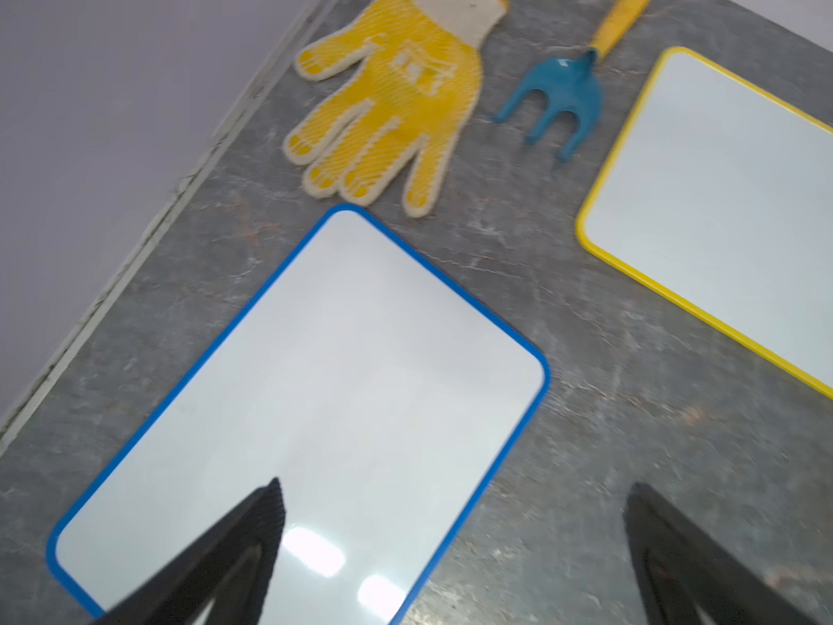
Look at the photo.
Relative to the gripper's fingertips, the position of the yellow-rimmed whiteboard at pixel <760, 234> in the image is higher.
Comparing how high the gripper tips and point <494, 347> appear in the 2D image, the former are lower.
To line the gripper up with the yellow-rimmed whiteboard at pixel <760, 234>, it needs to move 26.4cm to the right.
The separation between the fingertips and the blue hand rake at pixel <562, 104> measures 31.2cm.
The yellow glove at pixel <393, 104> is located 29.4cm from the end effector's fingertips.
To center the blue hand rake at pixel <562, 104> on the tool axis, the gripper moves 10.2cm to the right and 9.8cm up.
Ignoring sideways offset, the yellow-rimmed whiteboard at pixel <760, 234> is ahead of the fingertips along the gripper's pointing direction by 22.3cm.
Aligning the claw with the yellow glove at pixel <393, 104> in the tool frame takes 4.2cm to the left and 9.8cm up.
